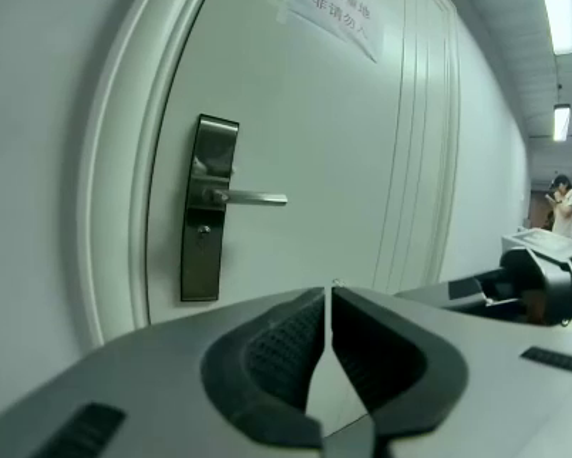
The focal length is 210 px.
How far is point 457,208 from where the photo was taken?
821 mm

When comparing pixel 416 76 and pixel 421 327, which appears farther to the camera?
pixel 416 76

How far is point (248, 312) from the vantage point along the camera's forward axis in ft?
0.291

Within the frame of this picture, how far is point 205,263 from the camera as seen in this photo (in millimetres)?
387

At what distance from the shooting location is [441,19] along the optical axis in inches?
21.08

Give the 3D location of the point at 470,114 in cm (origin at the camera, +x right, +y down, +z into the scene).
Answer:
(96.9, -57.9, 76.8)

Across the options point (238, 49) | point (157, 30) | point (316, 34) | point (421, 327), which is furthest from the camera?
point (316, 34)

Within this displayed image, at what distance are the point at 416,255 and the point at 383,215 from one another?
27.8cm

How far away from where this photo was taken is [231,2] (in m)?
0.274

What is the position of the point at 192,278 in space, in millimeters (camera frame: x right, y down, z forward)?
(-165, 89, 382)

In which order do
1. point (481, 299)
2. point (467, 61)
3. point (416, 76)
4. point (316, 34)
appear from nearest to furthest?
1. point (481, 299)
2. point (316, 34)
3. point (416, 76)
4. point (467, 61)

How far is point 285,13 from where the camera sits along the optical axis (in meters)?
0.317

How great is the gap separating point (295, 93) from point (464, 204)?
102.8 cm

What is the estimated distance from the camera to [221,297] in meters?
0.424

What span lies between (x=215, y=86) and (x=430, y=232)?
84.9 centimetres

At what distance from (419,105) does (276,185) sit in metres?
0.587

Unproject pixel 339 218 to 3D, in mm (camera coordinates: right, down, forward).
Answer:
(128, -24, 507)

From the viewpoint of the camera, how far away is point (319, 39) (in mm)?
363

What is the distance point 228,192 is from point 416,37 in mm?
851

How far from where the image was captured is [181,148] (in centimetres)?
33.0

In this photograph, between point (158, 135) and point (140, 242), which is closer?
point (158, 135)

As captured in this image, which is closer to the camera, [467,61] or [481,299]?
[481,299]

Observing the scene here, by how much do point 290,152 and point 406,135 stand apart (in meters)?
0.415
